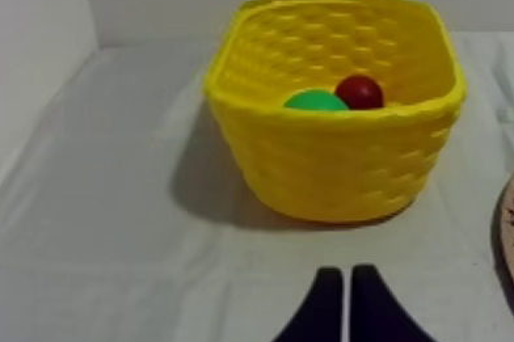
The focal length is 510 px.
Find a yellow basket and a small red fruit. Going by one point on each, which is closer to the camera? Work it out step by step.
Yellow basket: pixel (336, 165), depth ~ 33.1 cm
Small red fruit: pixel (359, 92), depth ~ 45.0 cm
Depths: 33.1 < 45.0
Closer: yellow basket
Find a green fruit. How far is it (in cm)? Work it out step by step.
Position in the image: (317, 96)
Edge pixels: (287, 100), (341, 100)
Span in pixels = 341 - 287 = 54 px
Actual span ~ 4.6 cm
Depth = focal length * actual span / span in pixels = 510 * 4.6 / 54 = 43.4 cm
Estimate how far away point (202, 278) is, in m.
0.345
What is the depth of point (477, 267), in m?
0.342
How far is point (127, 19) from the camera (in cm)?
67.3
